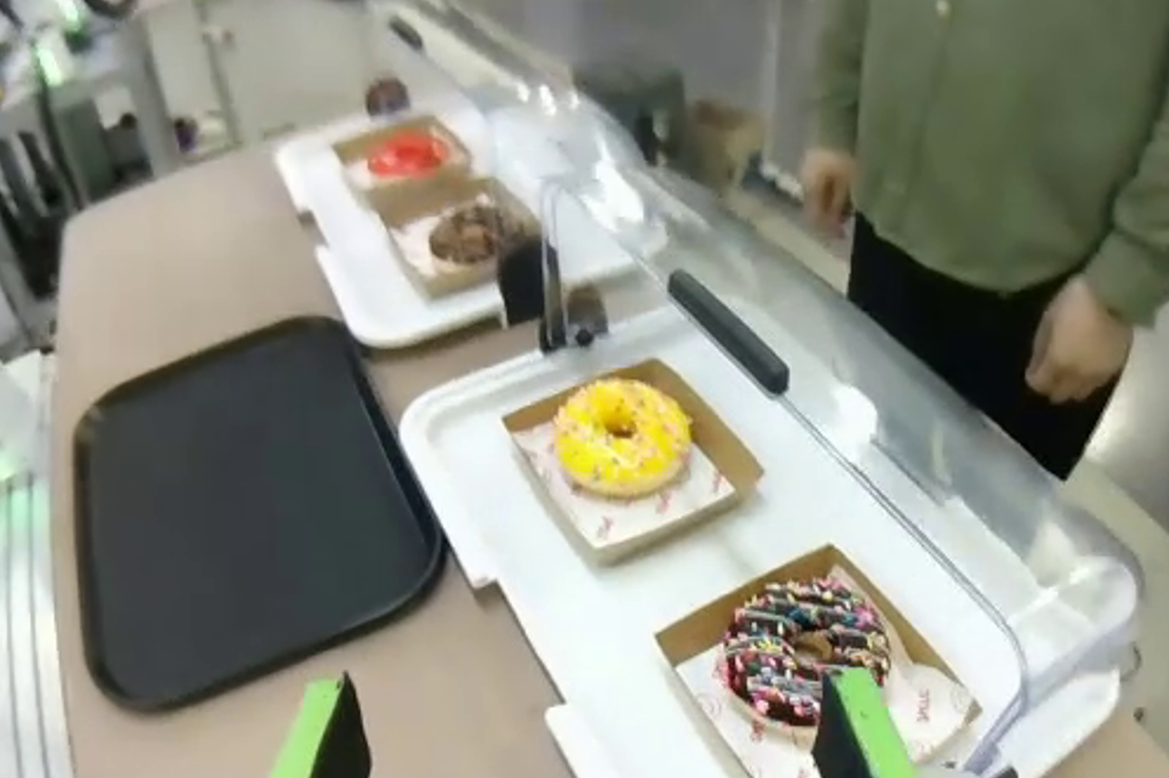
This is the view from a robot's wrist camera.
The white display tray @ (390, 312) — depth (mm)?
704 millimeters.
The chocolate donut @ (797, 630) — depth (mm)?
462 millimeters.
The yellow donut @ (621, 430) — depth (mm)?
574 millimeters.
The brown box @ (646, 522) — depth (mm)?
537 millimeters.
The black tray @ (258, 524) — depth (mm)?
558 millimeters.
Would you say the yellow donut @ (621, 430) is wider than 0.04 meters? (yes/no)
Yes.
